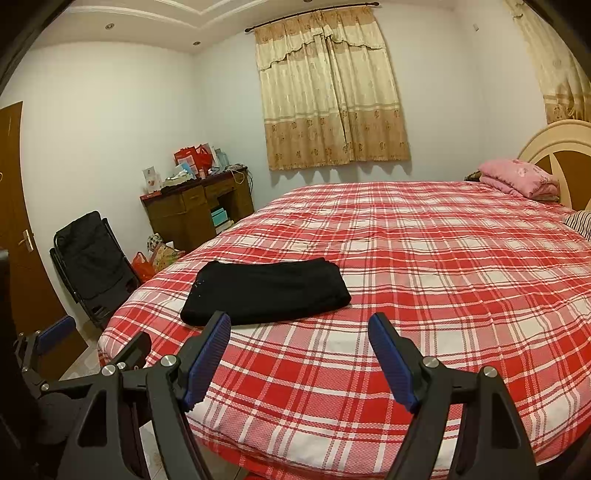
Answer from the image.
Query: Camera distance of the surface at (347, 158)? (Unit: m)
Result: Its depth is about 2.09 meters.
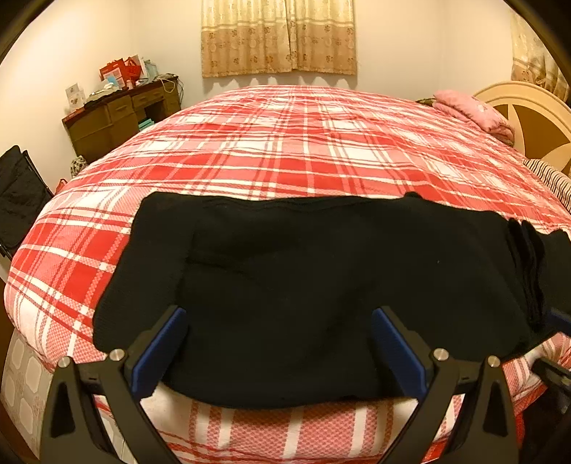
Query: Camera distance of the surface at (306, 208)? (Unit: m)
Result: Its depth is about 0.18 meters.
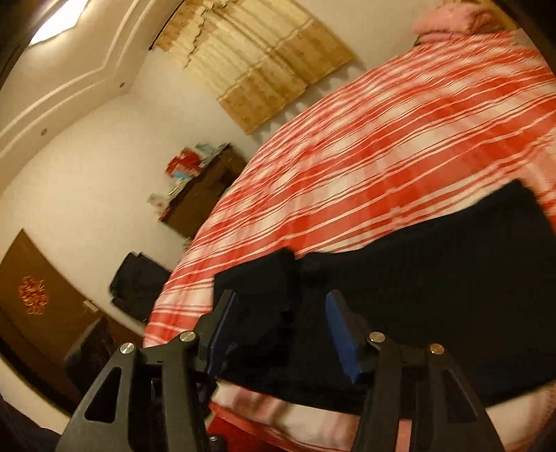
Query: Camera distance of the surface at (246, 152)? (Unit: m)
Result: Its depth is about 2.61 meters.
